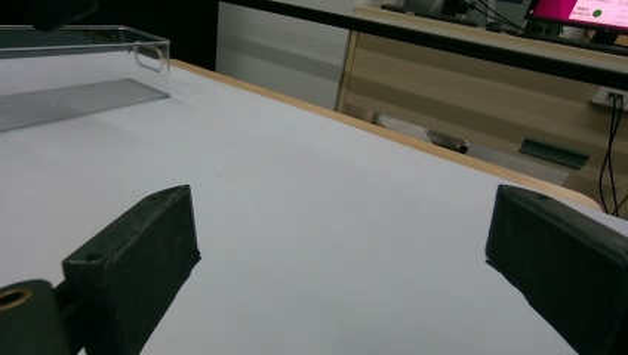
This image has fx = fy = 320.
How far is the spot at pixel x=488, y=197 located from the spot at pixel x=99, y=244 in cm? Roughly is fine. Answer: 35 cm
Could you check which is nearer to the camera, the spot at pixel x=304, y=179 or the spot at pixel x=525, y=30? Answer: the spot at pixel x=304, y=179
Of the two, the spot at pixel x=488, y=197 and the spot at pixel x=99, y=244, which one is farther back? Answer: the spot at pixel x=488, y=197
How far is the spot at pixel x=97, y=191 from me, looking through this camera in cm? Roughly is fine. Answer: 25 cm
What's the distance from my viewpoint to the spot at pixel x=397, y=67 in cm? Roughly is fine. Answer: 138 cm
